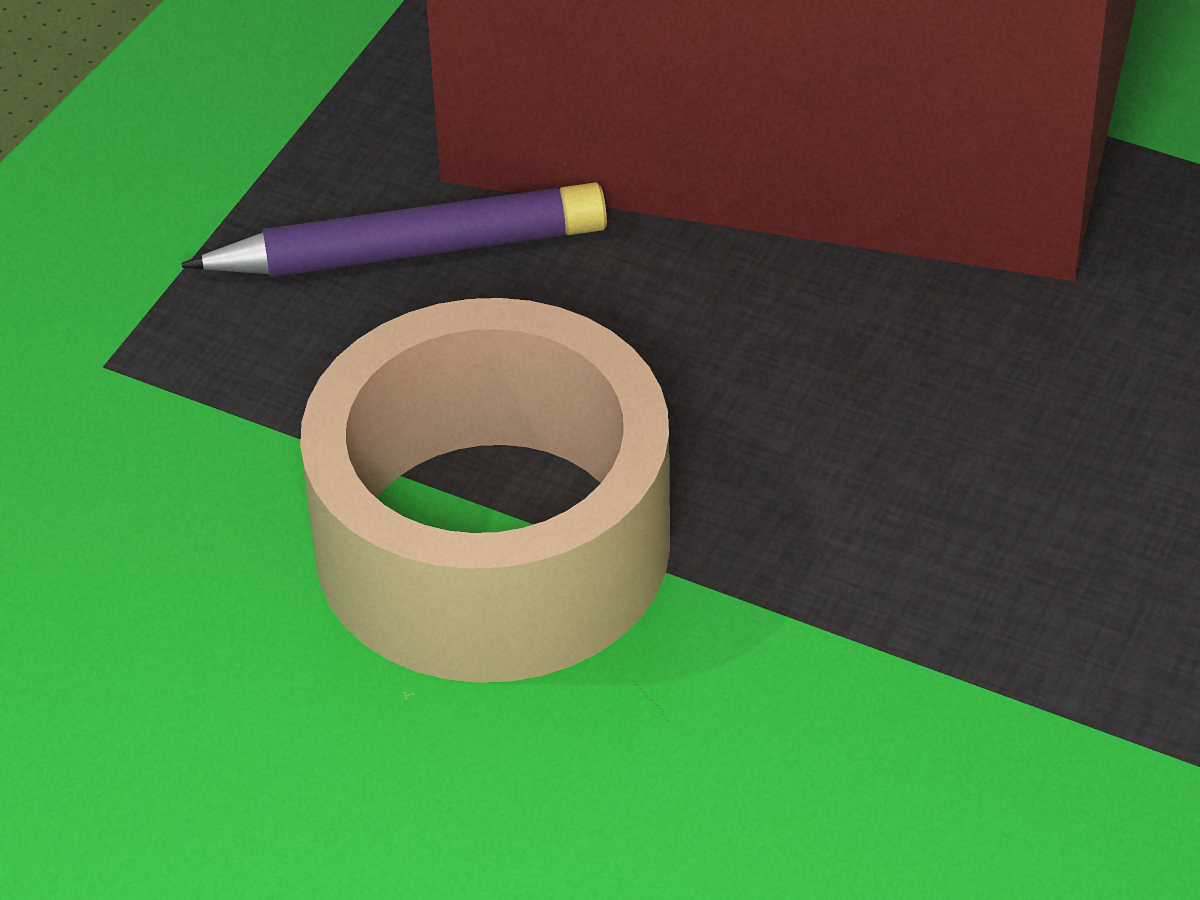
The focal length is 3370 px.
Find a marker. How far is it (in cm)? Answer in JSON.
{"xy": [413, 232], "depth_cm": 102.5}
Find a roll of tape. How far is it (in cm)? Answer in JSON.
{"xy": [484, 400], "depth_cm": 96.8}
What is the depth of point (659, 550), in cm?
93.3
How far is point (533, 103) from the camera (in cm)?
102.4
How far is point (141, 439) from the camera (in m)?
0.987
